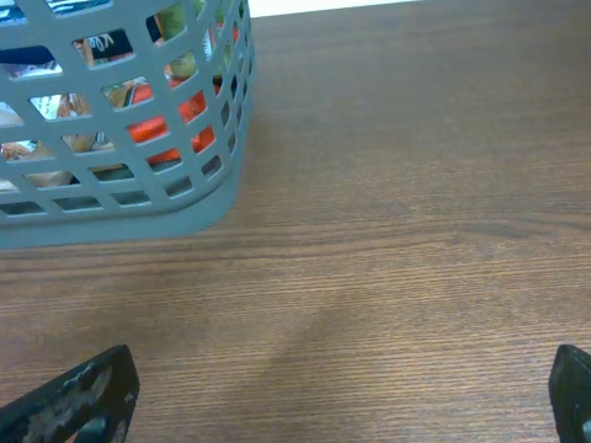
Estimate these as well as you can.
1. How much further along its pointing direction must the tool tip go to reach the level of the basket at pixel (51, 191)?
approx. 15.1 cm
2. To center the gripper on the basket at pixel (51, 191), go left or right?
left
